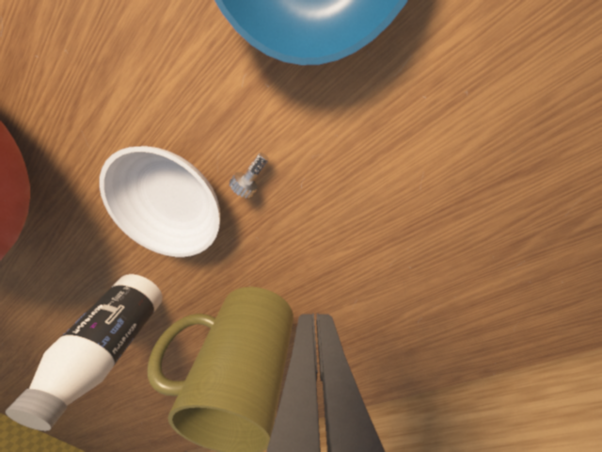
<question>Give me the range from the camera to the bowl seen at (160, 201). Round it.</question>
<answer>The camera is 22 centimetres from the bowl seen at (160, 201).</answer>
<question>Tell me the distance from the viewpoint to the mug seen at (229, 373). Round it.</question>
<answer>Maybe 19 centimetres.</answer>
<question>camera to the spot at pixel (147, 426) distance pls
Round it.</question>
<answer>Roughly 48 centimetres.</answer>
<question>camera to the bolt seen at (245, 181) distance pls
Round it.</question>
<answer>It's 19 centimetres away.</answer>
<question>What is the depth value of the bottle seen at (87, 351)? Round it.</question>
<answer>Maybe 21 centimetres.</answer>
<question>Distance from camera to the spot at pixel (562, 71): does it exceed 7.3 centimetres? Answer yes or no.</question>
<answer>Yes</answer>
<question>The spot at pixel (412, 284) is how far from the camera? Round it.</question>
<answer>About 23 centimetres from the camera.</answer>
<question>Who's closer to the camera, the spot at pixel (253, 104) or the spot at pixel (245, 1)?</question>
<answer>The spot at pixel (245, 1).</answer>
